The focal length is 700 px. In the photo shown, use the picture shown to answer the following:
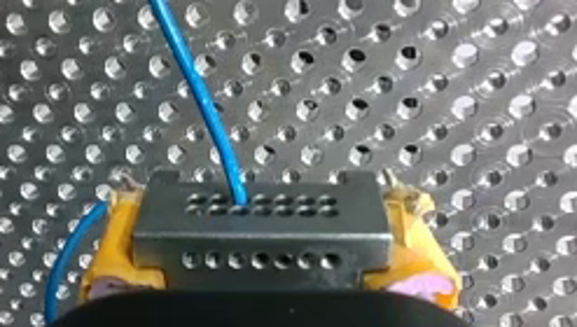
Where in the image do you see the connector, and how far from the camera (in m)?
(258, 232), 0.118 m

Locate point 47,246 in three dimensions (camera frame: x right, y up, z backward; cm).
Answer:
(-11.9, -4.1, -34.3)

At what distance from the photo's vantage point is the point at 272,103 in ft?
0.92

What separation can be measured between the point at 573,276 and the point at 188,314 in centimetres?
24.2

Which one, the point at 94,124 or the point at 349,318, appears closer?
the point at 349,318

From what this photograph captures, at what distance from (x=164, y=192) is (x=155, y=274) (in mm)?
16

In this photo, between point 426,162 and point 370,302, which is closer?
point 370,302

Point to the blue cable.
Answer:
(169, 29)

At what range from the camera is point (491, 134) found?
0.27 metres

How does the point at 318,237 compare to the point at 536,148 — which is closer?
the point at 318,237

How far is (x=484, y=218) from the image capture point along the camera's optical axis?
0.935 ft

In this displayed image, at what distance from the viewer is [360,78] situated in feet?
0.88

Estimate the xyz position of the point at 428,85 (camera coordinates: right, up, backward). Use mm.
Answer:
(52, 29, -265)

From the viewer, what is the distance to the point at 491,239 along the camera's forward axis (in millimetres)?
288

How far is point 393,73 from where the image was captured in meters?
0.26

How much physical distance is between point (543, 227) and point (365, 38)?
0.341ft

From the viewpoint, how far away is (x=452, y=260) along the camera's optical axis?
11.70 inches

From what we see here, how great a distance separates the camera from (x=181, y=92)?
289 mm

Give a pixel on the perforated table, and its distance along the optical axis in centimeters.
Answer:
(524, 64), 25.3 centimeters

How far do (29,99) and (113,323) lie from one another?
247mm
